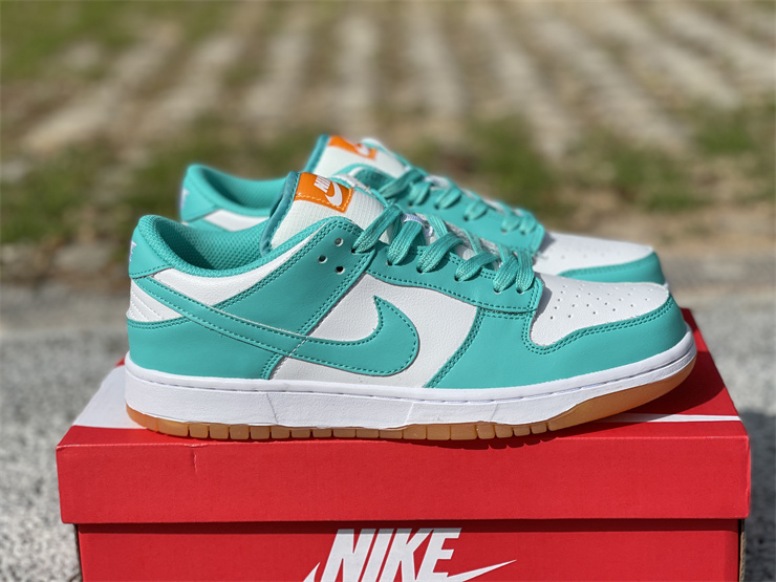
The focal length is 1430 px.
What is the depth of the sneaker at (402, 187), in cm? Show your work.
Edge pixels: (181, 184), (653, 248)
Real size across the line of sight ≈ 28.3 cm
Size in the image = √((653 − 181)² + (248 − 184)²) = 476 px
Depth = focal length × real size ÷ size in the image = 1430 × 28.3 ÷ 476 = 85.0 cm
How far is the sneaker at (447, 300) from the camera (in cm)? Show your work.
Edge pixels: (128, 328), (690, 328)
Real size across the line of sight ≈ 29.2 cm
Size in the image = 690 − 128 = 562 px
Depth = focal length × real size ÷ size in the image = 1430 × 29.2 ÷ 562 = 74.3 cm
